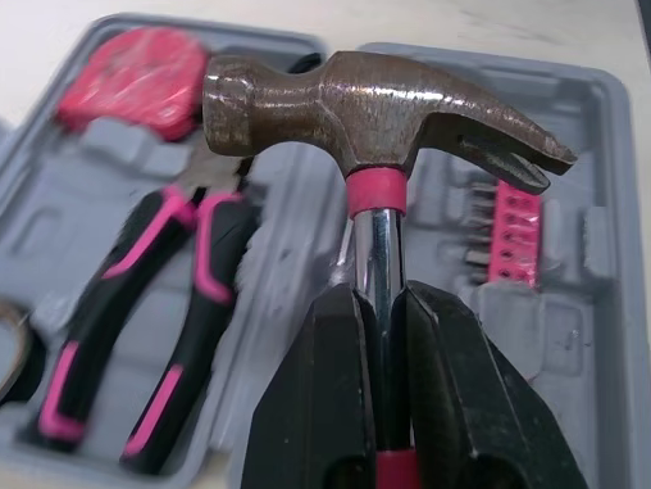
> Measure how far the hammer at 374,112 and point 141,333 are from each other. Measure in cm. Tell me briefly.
My estimate is 11.8 cm.
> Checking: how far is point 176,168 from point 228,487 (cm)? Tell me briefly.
Around 12.2 cm.
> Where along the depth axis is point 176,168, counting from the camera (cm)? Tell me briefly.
The depth is 20.6 cm.
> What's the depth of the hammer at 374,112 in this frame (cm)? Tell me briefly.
I'd say 10.3 cm.
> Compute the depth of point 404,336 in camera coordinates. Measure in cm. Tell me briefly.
I'd say 9.1 cm.
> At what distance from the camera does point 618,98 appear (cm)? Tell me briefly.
About 20.3 cm from the camera.
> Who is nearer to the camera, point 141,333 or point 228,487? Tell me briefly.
That would be point 228,487.
